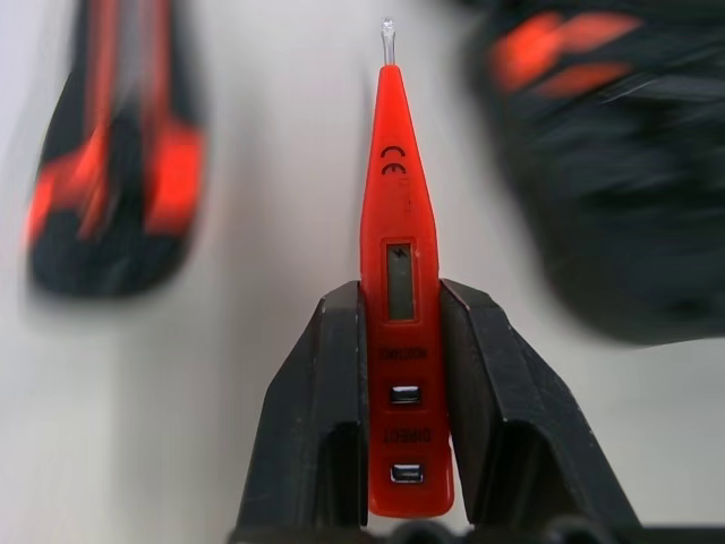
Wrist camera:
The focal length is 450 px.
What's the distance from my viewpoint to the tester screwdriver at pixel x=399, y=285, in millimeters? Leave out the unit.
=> 88
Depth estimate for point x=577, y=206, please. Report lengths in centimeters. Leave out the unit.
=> 12.8
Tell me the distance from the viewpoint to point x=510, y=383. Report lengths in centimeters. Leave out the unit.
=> 6.3
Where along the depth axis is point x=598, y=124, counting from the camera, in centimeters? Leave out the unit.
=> 13.7
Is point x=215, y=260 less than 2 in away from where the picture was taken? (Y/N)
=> N.
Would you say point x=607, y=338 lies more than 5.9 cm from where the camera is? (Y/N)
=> Y.
